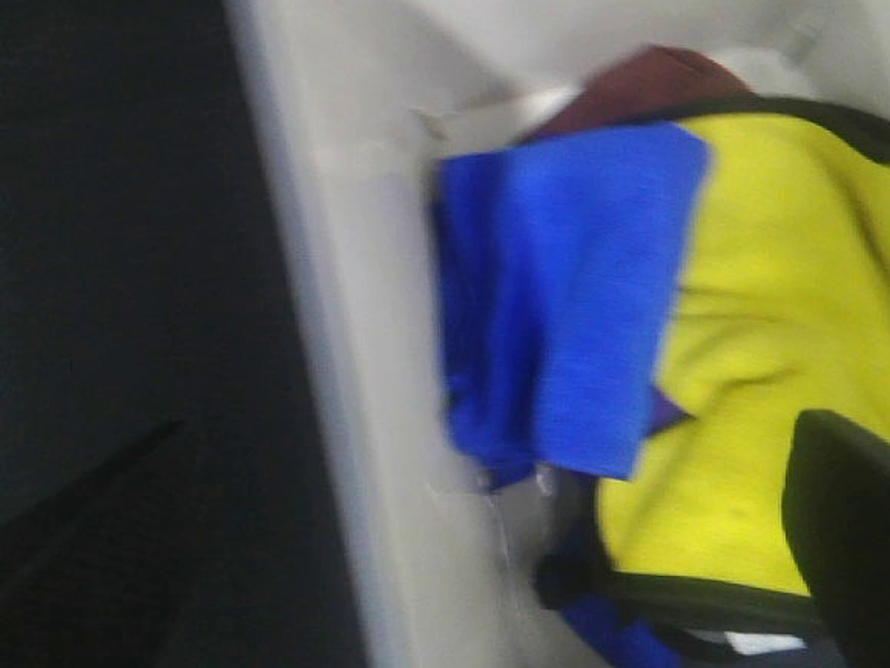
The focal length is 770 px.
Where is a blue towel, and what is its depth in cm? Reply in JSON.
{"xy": [563, 229], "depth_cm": 34.0}
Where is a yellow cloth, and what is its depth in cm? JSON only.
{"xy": [789, 326], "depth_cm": 36.7}
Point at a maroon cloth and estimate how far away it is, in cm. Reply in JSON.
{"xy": [660, 77], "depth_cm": 43.5}
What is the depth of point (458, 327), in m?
0.381
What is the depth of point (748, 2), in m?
0.422
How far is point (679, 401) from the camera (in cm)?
35.7
